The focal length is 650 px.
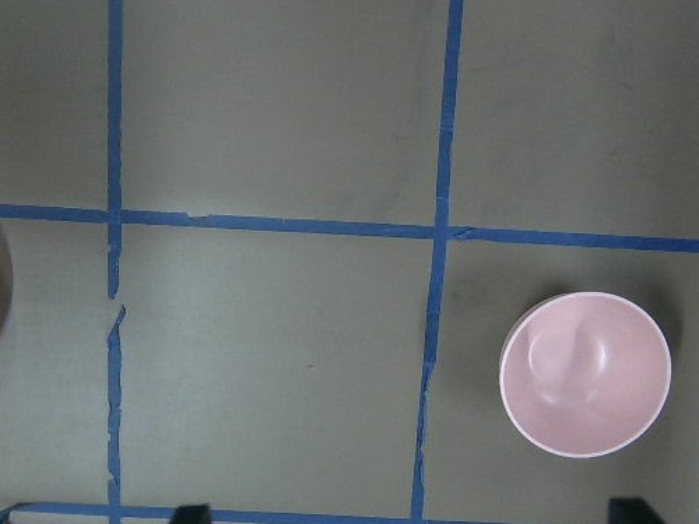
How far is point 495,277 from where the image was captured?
48.8cm

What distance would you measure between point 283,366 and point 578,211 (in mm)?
250

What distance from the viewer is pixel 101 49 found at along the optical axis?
18.38 inches

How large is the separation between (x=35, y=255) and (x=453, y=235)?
31.1 centimetres

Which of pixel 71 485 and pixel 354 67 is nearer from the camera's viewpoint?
pixel 354 67

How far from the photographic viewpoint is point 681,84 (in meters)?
0.47

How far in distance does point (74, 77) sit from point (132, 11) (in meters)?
0.06

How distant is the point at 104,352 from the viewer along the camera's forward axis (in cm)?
49.4

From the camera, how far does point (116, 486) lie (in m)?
0.51

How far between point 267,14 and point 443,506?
1.297ft

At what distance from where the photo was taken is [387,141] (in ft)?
1.56

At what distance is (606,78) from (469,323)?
0.666ft

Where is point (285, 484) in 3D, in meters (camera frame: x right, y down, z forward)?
(-0.050, 0.176, 0.508)

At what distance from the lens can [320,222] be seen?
482 millimetres

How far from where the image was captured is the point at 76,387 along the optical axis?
1.632 ft

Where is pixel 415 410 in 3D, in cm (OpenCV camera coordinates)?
(5.2, 11.5, 50.1)

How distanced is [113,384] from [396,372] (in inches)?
8.54

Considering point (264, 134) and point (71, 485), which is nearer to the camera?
point (264, 134)

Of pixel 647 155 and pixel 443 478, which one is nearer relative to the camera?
pixel 647 155

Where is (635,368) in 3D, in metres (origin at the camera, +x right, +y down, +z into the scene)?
(0.207, 0.077, 0.465)

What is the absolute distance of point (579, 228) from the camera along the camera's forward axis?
0.48 m
